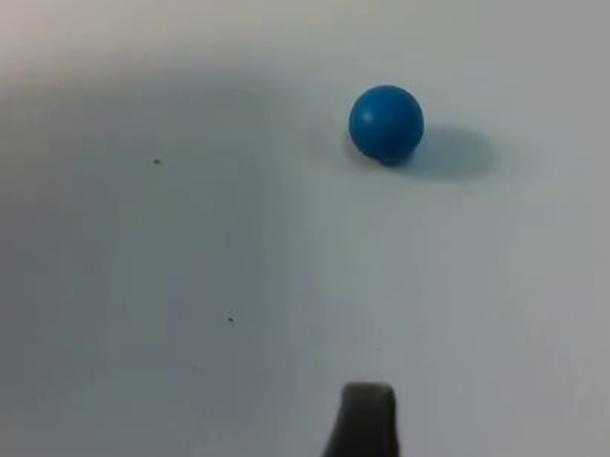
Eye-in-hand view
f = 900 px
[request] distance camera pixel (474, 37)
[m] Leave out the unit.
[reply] 0.59
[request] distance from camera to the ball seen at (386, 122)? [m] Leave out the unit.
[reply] 0.49
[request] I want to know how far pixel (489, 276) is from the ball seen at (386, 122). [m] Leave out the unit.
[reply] 0.10
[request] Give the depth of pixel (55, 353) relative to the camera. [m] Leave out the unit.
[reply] 0.45
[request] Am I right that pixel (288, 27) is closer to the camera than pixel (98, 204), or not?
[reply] no
